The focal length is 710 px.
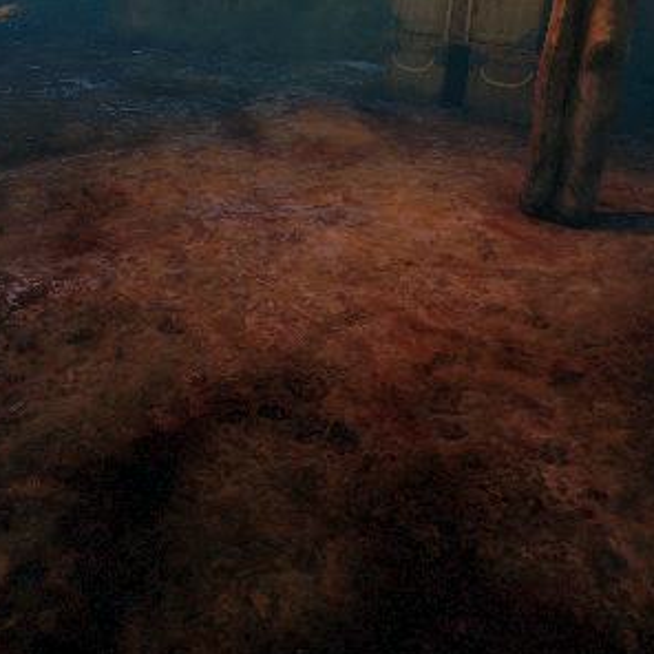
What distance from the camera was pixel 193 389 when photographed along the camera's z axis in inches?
141

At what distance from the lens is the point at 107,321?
398 centimetres

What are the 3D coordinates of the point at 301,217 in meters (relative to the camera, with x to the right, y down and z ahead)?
(-0.22, -0.88, 5.53)

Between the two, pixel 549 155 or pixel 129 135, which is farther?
pixel 129 135

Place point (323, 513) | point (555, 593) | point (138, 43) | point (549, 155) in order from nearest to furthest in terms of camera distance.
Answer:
point (555, 593) → point (323, 513) → point (549, 155) → point (138, 43)

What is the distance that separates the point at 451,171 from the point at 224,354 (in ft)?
12.4

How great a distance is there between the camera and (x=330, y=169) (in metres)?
6.61

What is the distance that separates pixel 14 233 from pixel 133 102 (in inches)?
172

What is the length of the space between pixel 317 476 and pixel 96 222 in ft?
9.95

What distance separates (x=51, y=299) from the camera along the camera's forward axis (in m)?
4.14

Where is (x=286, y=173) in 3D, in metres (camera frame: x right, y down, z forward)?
(-0.40, -1.44, 6.44)

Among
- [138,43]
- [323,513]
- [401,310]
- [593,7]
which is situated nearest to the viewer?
[323,513]

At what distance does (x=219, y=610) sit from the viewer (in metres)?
2.41

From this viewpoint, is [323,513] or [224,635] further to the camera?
[323,513]

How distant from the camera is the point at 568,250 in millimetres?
5244

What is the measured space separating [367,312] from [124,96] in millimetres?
6223

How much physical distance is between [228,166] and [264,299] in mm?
2549

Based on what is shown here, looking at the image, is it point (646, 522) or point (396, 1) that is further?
point (396, 1)

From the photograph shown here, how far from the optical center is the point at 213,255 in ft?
15.8

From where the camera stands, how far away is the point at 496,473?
10.6ft

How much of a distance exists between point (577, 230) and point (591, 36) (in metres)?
1.43

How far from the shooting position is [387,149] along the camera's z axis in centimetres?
735

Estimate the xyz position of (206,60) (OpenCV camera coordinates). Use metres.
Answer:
(-2.06, -4.53, 11.48)
